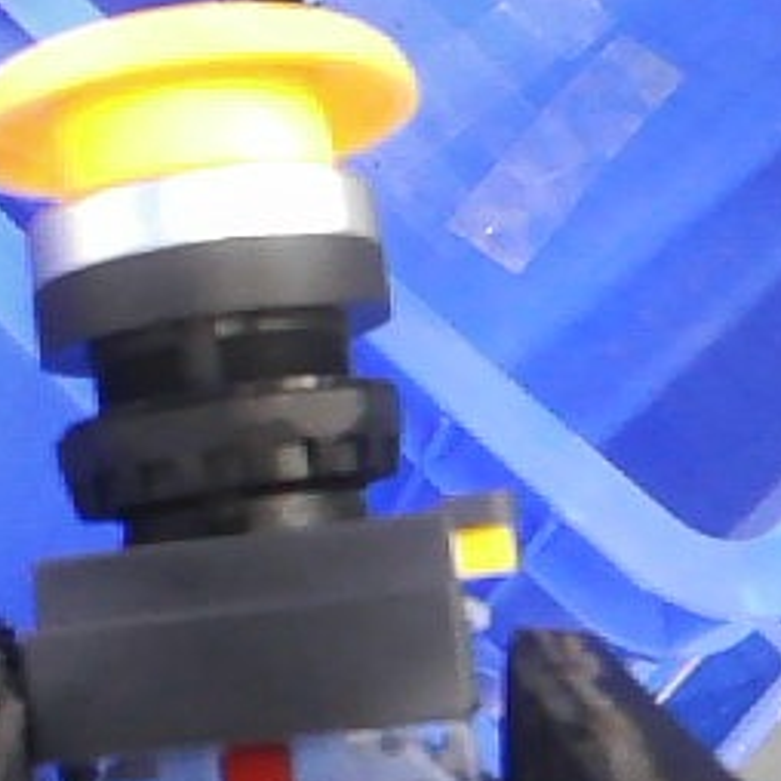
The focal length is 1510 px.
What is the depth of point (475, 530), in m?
0.118
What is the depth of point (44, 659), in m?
0.107
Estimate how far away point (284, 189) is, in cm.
11.4
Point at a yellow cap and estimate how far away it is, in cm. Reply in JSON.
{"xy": [192, 87], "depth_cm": 11.5}
